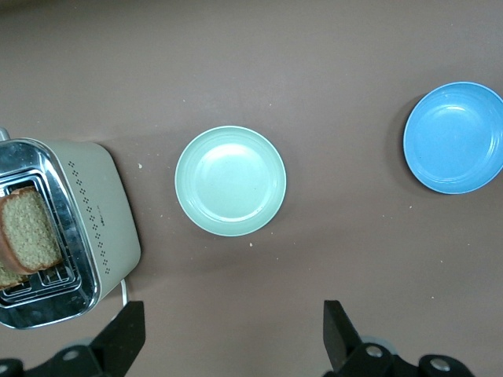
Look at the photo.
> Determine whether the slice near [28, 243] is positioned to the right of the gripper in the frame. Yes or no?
No.
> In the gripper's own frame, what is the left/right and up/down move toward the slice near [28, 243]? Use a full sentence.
To center the slice near [28, 243] on the tool axis, the gripper moves 10.7 inches left and 0.8 inches down.
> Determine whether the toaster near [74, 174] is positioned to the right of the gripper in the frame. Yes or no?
No.
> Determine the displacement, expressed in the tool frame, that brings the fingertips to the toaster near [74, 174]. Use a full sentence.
In the gripper's frame, the offset from the fingertips to the toaster near [74, 174] is 9.3 inches left, 2.5 inches up and 10.1 inches forward.
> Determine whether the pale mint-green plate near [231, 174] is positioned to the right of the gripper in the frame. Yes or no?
No.
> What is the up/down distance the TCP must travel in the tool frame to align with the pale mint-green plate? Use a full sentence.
The up/down move of the end effector in its own frame that lines it up with the pale mint-green plate is 2.3 inches up.
